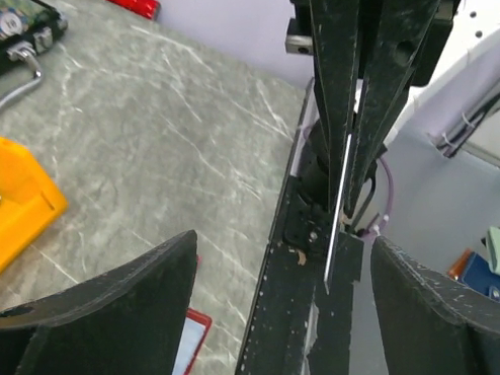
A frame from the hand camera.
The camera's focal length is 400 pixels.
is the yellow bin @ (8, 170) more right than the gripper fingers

Nope

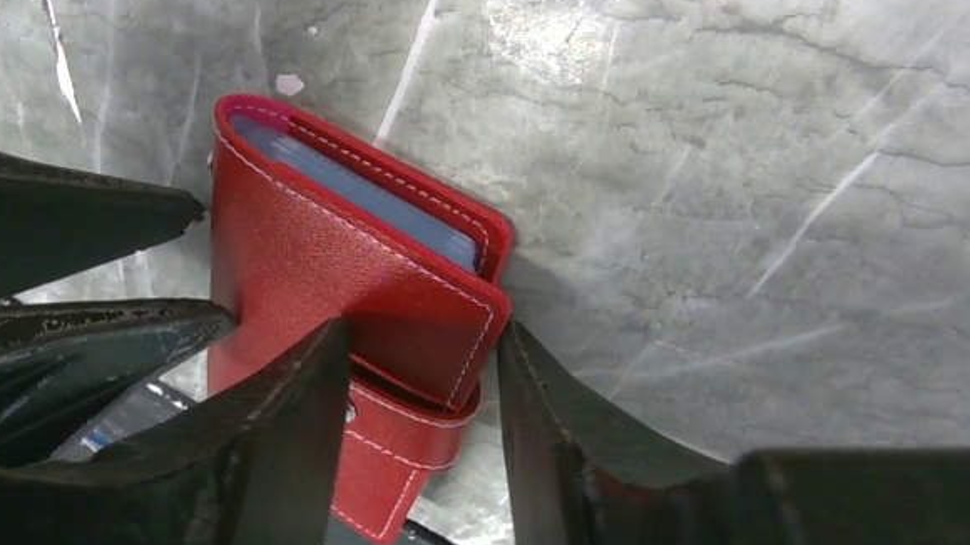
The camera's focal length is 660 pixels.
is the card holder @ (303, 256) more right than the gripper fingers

Nope

